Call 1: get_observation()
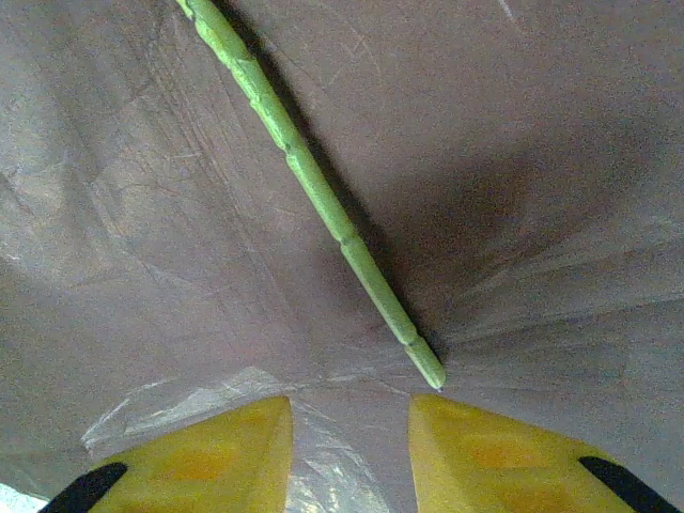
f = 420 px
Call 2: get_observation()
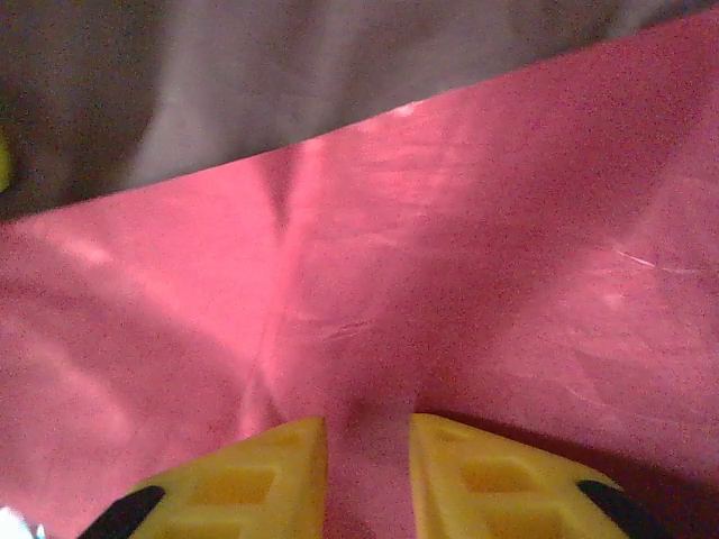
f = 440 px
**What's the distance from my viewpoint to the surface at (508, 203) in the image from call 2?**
It's 77 mm away.

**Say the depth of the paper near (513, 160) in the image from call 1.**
77 mm from the camera.

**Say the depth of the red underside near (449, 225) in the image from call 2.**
Close to 81 mm.

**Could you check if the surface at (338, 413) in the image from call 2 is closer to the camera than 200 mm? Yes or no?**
yes

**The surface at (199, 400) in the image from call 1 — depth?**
140 mm or so.

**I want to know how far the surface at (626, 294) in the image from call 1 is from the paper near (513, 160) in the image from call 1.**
Roughly 36 mm in a straight line.

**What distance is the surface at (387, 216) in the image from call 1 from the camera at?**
I'd estimate 89 mm.

